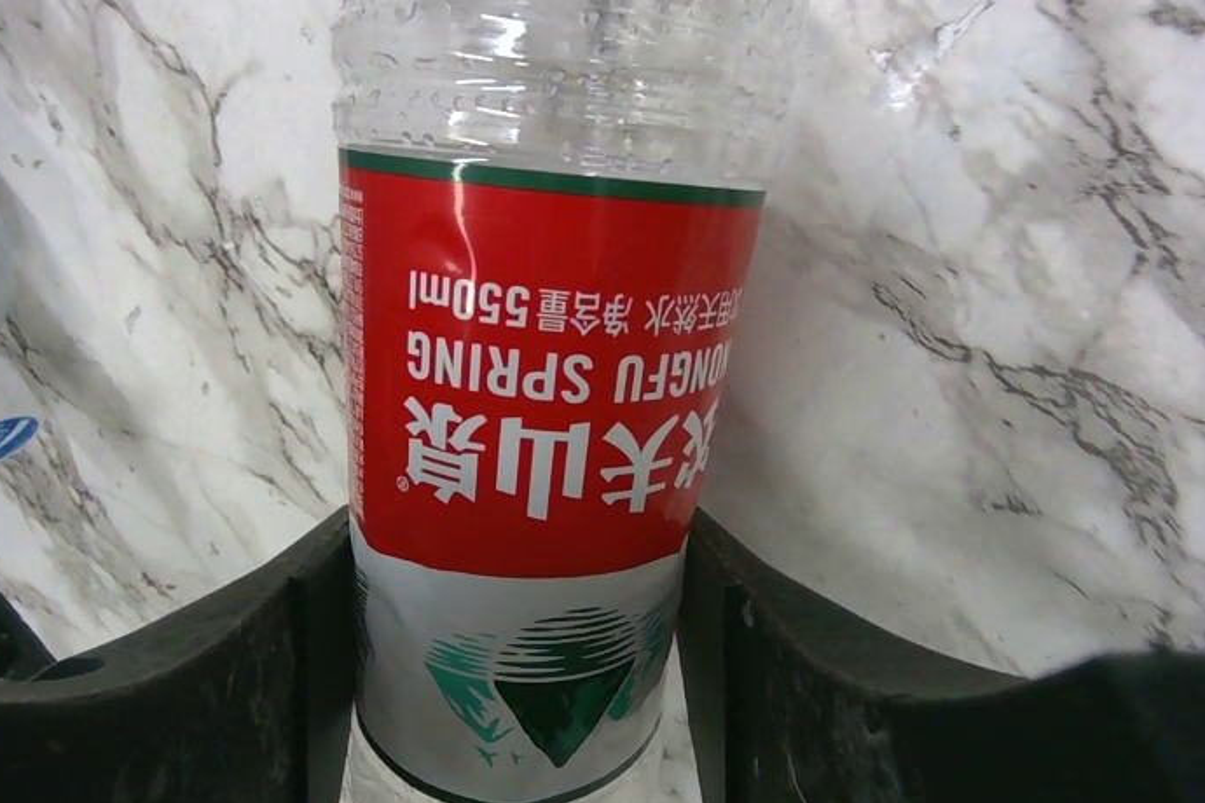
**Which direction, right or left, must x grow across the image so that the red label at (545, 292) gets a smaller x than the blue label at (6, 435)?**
left

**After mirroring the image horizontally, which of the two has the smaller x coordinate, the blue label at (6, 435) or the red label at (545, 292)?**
the red label

